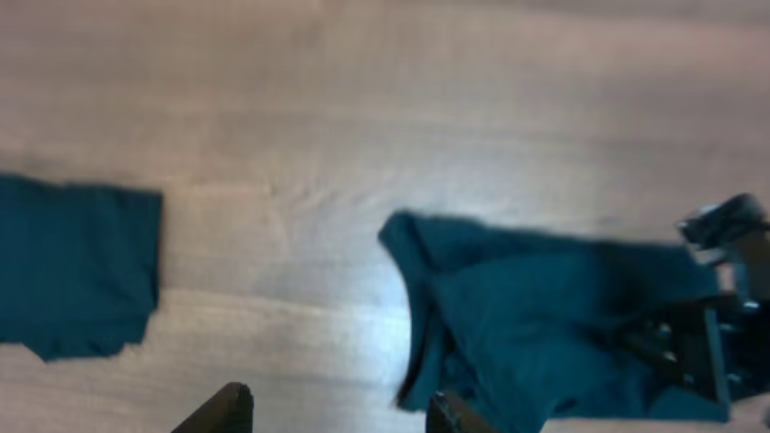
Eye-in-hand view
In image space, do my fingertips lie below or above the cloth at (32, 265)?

below

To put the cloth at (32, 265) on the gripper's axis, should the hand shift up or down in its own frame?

down

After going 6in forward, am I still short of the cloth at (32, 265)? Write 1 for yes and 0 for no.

1

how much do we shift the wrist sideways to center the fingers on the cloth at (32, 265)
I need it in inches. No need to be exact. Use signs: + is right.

-11

